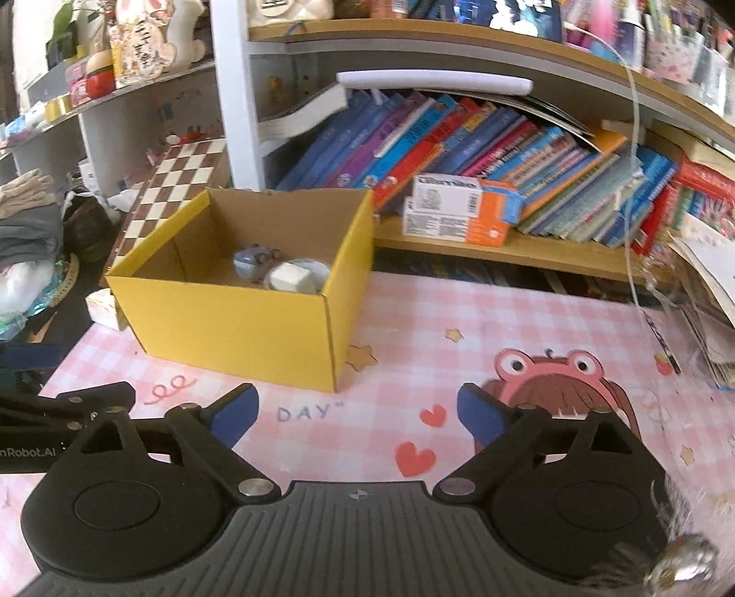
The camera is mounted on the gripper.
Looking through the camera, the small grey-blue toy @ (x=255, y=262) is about forty-one centimetres away.
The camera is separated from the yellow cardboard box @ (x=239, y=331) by twenty-eight centimetres.
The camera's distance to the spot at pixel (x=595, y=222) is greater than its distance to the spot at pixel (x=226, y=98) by nine centimetres.
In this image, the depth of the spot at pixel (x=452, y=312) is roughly forty centimetres.
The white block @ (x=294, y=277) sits thirty-six centimetres from the camera.
